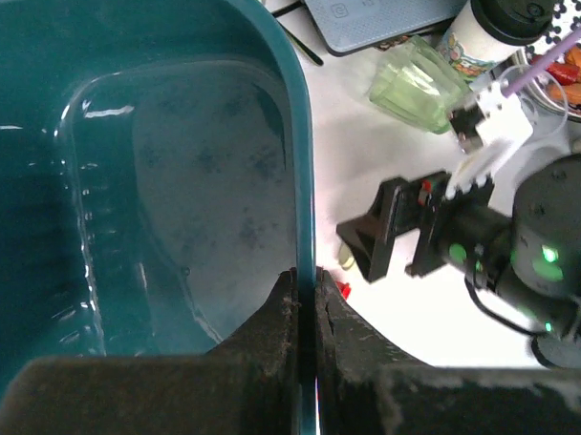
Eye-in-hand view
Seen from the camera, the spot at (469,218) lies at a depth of 11 in.
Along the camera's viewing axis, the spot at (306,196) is 4 in out.
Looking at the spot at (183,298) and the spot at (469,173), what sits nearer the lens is the spot at (183,298).
